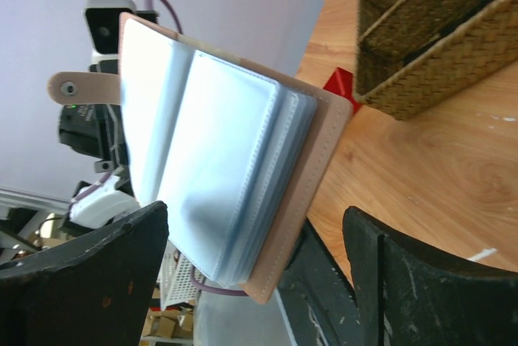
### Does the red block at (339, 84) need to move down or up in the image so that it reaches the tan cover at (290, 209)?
down

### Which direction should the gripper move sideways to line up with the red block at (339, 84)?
right

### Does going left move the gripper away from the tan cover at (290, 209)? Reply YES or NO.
YES

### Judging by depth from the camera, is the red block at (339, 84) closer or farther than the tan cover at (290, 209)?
farther

